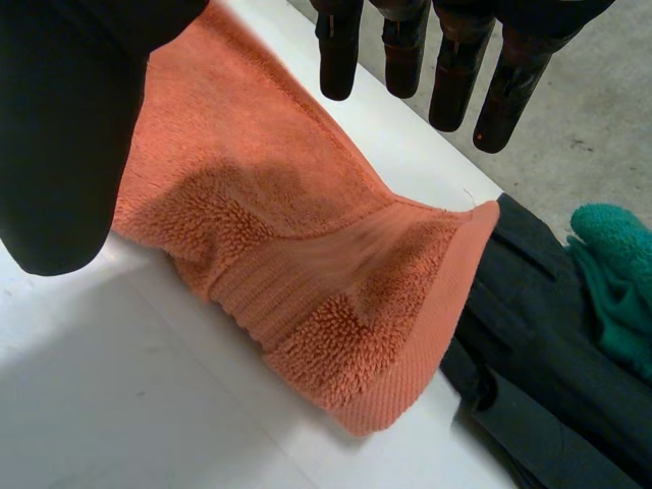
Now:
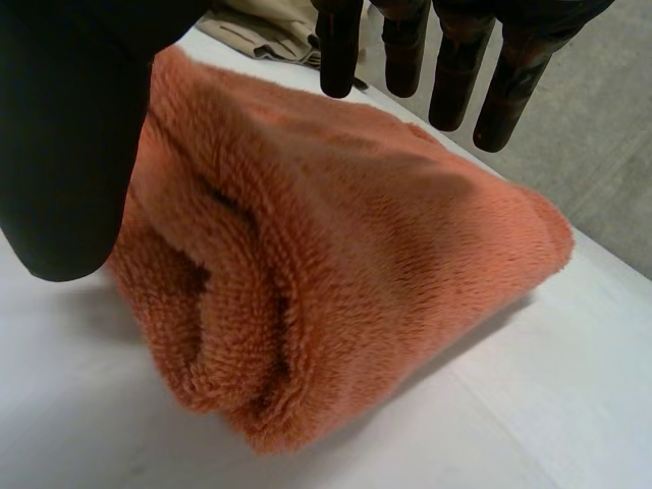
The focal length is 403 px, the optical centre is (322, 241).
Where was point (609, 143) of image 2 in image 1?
out of view
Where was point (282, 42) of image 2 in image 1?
out of view
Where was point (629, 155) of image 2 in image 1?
out of view
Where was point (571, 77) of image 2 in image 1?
out of view
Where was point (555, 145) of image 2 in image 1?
out of view
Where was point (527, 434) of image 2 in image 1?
out of view
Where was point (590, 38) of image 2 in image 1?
out of view
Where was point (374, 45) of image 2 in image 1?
out of view
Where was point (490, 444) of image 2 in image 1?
out of view
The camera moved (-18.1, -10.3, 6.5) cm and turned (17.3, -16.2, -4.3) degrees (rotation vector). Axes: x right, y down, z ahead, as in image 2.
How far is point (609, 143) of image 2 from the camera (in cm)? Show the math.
In image 1: out of view, so can't triangulate
Estimated depth ≈ 57.3 cm
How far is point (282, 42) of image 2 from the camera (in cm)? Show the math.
In image 1: out of view, so can't triangulate
Estimated depth ≈ 58.1 cm
